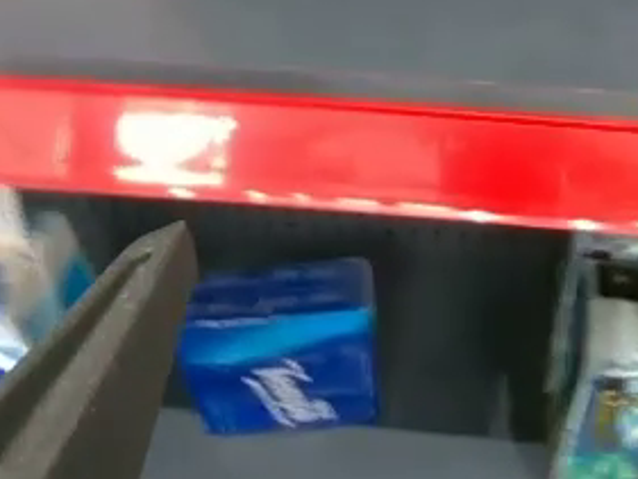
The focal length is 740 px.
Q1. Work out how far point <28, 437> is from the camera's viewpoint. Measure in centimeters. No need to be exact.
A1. About 9 cm from the camera.

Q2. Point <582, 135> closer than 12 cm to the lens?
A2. no

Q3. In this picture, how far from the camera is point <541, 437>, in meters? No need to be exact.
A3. 0.60 m.

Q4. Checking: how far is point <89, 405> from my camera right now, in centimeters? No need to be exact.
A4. 9 cm.

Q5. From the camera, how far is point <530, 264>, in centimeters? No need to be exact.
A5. Estimated at 70 cm.

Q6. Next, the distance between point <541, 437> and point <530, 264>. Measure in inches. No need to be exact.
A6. 7 in or so.

